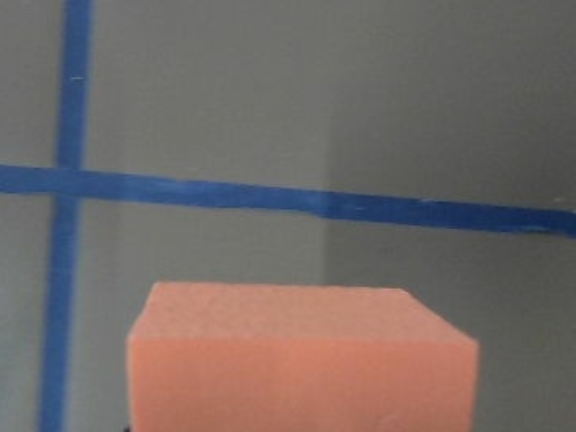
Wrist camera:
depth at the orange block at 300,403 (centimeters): 12
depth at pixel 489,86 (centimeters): 27
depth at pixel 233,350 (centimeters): 12
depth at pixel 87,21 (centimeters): 26
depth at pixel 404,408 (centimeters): 13
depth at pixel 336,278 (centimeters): 27
